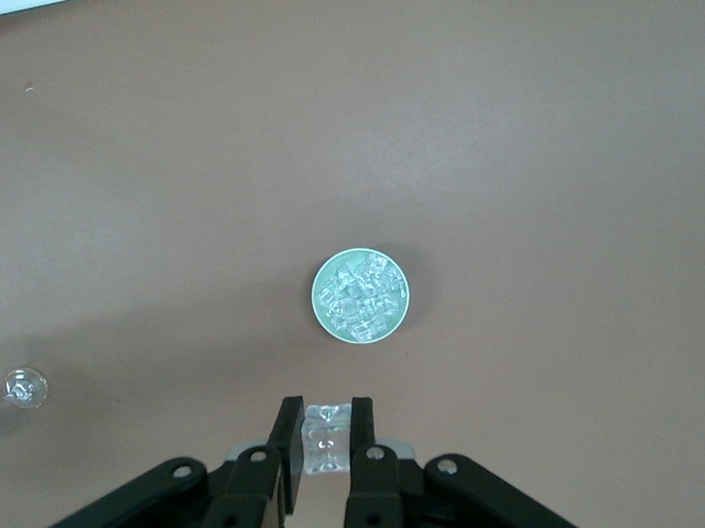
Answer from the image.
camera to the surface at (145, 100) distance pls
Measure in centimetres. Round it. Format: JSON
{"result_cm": 61}
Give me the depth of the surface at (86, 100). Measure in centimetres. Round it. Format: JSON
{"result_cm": 61}
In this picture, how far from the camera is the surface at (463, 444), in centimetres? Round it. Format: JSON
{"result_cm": 67}
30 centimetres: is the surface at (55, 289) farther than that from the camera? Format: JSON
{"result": true}
